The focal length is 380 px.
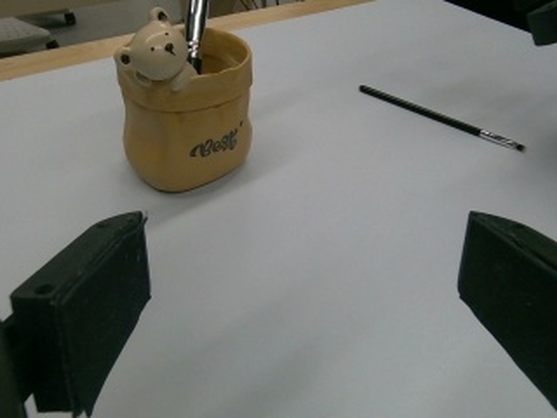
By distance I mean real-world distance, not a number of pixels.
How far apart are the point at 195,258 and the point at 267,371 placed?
0.07 meters

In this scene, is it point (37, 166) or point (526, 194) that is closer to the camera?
point (37, 166)

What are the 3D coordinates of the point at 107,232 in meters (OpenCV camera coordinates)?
(-0.038, 0.005, 0.082)

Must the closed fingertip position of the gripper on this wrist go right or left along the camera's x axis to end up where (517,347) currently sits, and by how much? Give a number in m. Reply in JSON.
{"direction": "right", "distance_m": 0.044}

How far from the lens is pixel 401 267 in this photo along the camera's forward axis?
0.721ft

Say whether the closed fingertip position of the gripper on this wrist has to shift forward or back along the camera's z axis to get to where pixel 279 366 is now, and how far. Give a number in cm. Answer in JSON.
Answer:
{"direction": "forward", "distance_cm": 5.9}

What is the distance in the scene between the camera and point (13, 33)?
4.861ft

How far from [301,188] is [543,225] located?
16.3cm

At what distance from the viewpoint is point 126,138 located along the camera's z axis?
9.23 inches

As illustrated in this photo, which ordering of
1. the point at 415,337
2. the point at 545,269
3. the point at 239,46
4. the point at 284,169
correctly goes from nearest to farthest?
the point at 545,269
the point at 415,337
the point at 239,46
the point at 284,169

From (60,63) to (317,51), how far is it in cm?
27.7

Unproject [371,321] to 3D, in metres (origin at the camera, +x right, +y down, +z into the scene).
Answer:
(0.047, 0.057, 0.194)

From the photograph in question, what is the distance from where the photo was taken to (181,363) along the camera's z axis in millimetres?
169

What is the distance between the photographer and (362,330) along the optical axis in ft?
0.62

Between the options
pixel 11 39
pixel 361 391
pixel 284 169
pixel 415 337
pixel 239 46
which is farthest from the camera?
pixel 11 39

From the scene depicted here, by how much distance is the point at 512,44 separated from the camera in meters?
0.49

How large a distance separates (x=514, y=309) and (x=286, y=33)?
43.5cm

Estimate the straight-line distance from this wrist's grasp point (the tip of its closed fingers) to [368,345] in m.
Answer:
0.10

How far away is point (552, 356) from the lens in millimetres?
71

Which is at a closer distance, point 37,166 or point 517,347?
point 517,347

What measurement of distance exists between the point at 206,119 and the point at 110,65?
20.6 centimetres

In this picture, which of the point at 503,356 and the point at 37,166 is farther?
the point at 37,166

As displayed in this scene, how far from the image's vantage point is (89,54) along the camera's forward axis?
0.41m

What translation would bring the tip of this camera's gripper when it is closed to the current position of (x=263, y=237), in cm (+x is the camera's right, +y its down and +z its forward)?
(-1.5, 1.0, 11.2)

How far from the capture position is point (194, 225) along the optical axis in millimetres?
227

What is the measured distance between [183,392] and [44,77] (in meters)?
0.31

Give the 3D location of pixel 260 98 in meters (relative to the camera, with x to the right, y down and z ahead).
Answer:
(-0.017, -0.099, 0.339)
